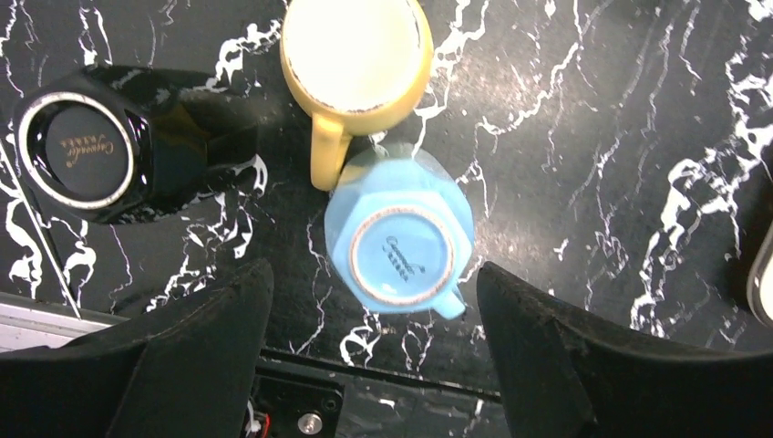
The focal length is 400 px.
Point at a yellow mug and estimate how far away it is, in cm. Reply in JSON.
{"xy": [358, 50], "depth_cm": 15.5}
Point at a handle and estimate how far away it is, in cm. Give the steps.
Position in the image: (331, 140)
Opposite edges: (310, 152), (345, 153)
Apparent span = sqrt((345 - 310)**2 + (153 - 152)**2) = 35 px
Physical span ~ 1.7 cm
Depth = focal length * physical span / apparent span = 400 * 1.7 / 35 = 19.4 cm
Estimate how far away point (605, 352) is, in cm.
6.6
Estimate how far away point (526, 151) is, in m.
0.271
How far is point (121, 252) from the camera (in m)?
0.289
